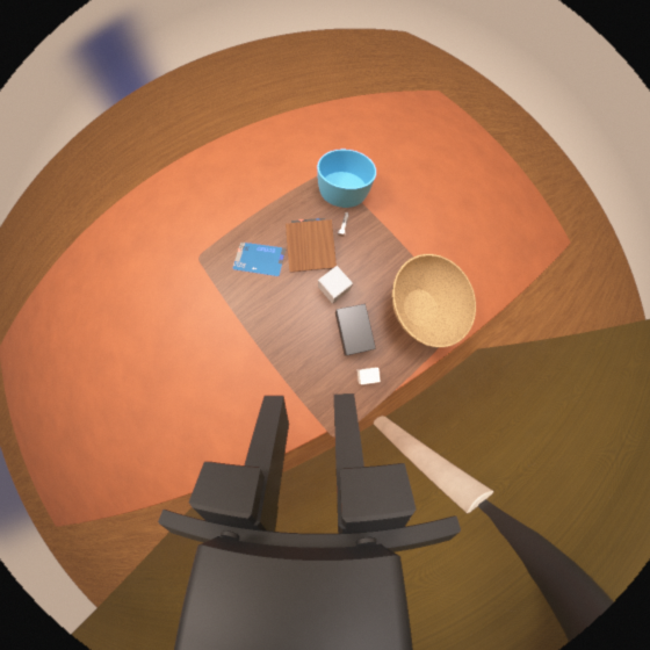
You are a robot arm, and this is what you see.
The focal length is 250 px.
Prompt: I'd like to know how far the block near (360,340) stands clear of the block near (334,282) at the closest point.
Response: 1.5cm

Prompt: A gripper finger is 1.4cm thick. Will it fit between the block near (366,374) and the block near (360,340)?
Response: Yes

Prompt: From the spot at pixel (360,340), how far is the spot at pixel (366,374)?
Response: 5.2cm

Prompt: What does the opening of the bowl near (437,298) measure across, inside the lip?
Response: 13.9cm

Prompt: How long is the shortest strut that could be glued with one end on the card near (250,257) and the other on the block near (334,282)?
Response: 6.9cm

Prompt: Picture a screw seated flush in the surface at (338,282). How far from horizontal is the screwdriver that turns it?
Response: 90°

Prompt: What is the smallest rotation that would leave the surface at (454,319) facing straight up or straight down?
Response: 56°

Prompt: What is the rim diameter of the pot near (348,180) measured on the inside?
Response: 10.0cm

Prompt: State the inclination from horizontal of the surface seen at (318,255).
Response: 16°

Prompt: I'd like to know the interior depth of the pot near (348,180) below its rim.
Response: 6.0cm

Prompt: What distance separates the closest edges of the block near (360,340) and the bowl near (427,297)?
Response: 4.0cm

